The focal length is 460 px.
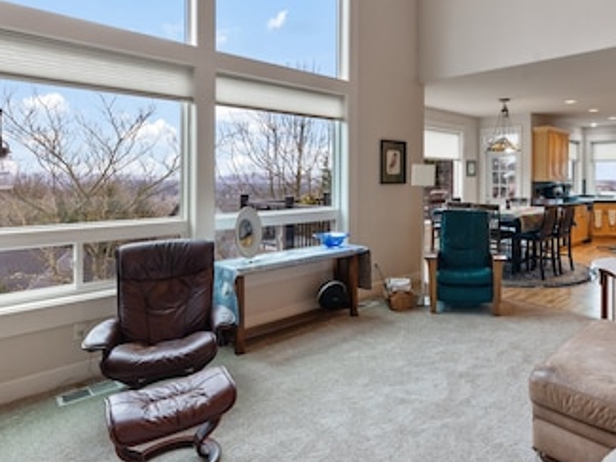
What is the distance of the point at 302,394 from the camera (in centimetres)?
310

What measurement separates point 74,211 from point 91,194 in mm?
155

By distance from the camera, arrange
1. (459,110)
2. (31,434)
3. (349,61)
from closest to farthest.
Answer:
1. (31,434)
2. (349,61)
3. (459,110)

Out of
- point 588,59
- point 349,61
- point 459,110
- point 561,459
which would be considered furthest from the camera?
point 459,110

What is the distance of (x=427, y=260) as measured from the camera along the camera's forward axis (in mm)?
4589

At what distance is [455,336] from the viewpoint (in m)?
3.86

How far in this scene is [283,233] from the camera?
4710 mm

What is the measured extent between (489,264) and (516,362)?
1.44 m

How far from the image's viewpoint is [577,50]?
3674 mm

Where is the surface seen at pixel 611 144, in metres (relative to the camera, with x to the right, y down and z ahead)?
(6.46, -1.81, 8.54)

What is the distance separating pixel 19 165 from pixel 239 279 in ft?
5.21

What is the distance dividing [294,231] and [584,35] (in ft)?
11.0

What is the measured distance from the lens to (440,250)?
4.69 metres

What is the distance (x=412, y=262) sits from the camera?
5619mm

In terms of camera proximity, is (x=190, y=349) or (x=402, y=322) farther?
(x=402, y=322)

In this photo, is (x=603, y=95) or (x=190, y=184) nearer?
(x=190, y=184)

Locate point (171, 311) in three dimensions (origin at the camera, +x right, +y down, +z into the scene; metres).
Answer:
(-0.84, 0.51, 3.46)

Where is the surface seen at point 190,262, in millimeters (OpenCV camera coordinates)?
(-757, 193, 3575)

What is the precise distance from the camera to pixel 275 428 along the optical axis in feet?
8.95

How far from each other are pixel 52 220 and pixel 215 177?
112 cm

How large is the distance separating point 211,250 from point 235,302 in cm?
48

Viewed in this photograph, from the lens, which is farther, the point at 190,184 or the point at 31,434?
the point at 190,184

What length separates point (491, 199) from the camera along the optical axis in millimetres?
8332
